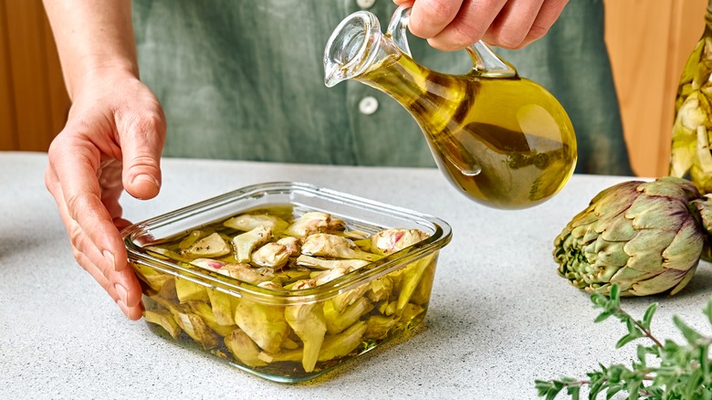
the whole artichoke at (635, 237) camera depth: 92.2 cm
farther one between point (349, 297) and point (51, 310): point (51, 310)
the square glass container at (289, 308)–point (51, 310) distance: 24.0 cm
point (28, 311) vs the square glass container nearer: the square glass container
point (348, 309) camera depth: 82.0 cm
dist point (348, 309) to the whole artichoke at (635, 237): 23.0 cm
